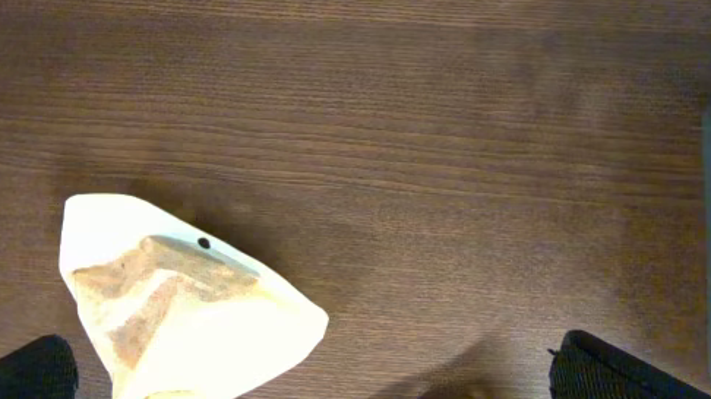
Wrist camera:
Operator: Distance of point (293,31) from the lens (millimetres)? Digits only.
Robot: 295
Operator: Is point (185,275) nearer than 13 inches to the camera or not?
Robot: yep
